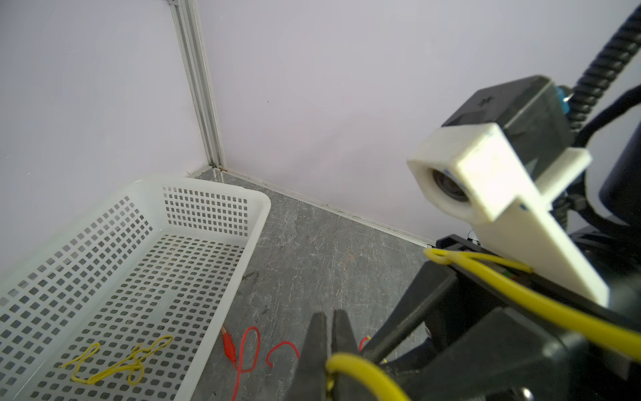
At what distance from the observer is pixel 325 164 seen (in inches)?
22.49

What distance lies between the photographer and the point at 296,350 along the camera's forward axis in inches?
12.93

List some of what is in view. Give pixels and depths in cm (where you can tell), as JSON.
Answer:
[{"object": "red alligator clip", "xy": [229, 343], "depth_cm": 32.4}, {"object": "yellow cable", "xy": [350, 361]}]

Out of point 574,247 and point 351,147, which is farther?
point 351,147

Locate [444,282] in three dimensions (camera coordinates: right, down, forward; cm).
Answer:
(6.3, 4.2, 11.8)

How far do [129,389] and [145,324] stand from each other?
0.073m

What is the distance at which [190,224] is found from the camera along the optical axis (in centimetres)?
44.8

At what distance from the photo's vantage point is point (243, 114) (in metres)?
0.580

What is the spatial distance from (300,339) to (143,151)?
1.637 feet

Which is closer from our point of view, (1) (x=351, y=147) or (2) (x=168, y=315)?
(2) (x=168, y=315)

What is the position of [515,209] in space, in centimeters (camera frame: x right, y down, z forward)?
(6.9, 0.4, 8.1)

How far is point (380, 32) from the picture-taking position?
1.284 feet

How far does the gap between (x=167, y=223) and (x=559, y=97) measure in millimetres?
549

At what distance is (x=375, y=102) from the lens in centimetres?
45.3

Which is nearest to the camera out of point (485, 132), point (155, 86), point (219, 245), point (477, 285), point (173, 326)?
point (485, 132)

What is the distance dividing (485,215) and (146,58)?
622mm

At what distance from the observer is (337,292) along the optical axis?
1.316ft

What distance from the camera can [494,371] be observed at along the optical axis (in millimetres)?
79
